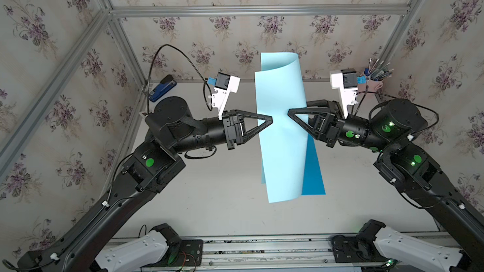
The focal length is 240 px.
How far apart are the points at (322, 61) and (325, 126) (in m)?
0.811
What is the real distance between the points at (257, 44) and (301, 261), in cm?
86.0
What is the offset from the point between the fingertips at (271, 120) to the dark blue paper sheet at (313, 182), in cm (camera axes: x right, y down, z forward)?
18.7, 25.9, 39.1
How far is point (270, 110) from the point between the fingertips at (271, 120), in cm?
2.0
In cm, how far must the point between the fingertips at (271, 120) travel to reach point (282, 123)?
2.5
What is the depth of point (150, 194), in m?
0.426
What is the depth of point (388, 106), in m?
0.412
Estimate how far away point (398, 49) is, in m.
1.084
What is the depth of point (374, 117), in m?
0.447
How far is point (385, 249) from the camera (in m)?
0.612
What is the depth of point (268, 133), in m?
0.502
